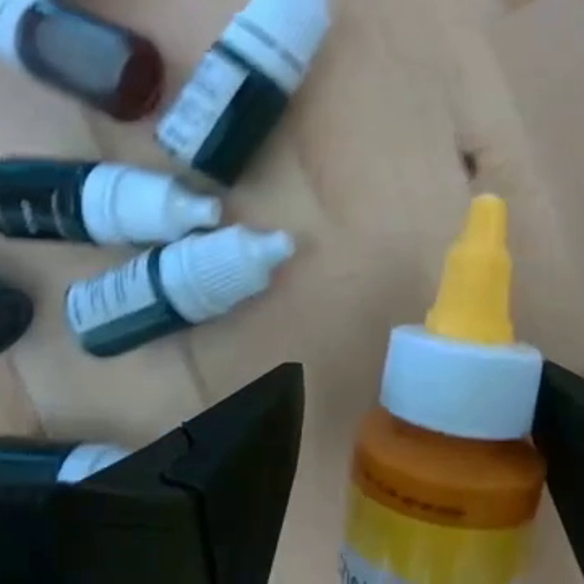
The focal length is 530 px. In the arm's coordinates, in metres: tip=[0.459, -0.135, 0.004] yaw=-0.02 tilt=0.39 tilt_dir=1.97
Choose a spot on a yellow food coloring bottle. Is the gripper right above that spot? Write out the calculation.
Yellow food coloring bottle: pixel (451, 425)
Spot straight below the gripper: (418, 388)
Offset right in the picture: about 0.007 m
Offset up in the picture: about -0.002 m
Picture right, in the arm's axes = (cos(yaw), sin(yaw)) = (cos(-0.02), sin(-0.02)) = (1.000, -0.020)
Picture up, in the arm's axes = (-sin(yaw), cos(yaw)) = (0.020, 1.000)
Move = offset right * picture right + offset up * picture up = 0.007 * (1.000, -0.020) + (-0.002) * (0.020, 1.000) = (0.007, -0.002) m
Goal = tip + move = (0.459, -0.135) + (0.007, -0.002) = (0.466, -0.137) m
Length of the move = sqrt(0.007^2 + (-0.002)^2) = 0.007 m
Lined up (within 0.02 m)? 0.007 < 0.02, so yes
